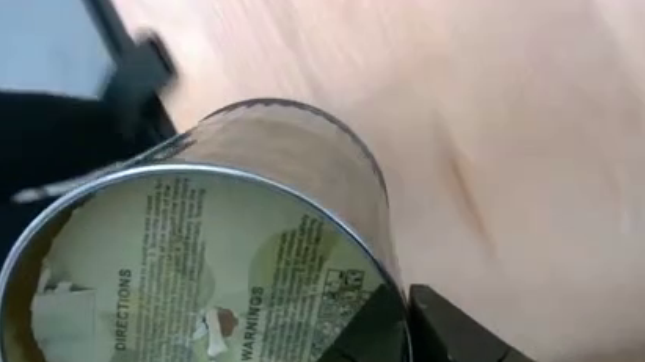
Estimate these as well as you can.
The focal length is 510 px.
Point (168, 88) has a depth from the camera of 26.6 cm.
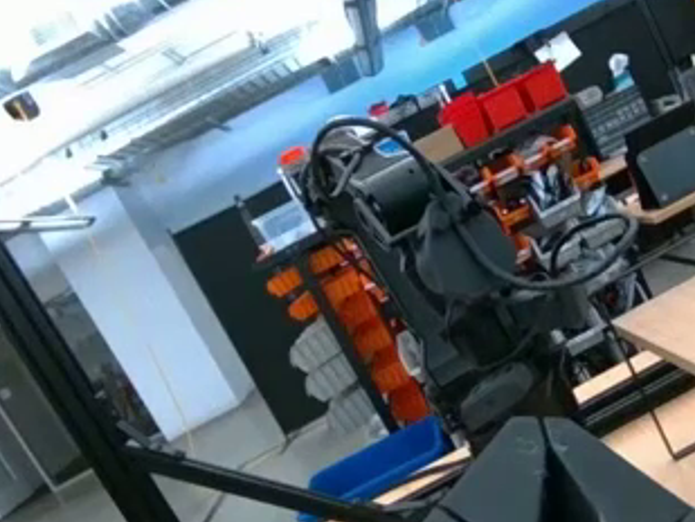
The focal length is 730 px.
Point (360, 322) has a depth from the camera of 278.9 cm.
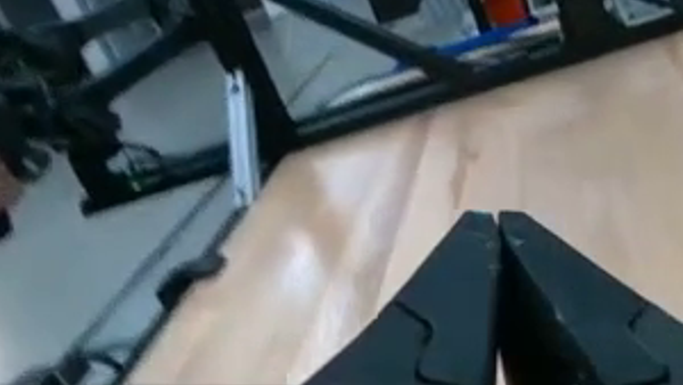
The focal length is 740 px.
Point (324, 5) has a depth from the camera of 76.8 cm.
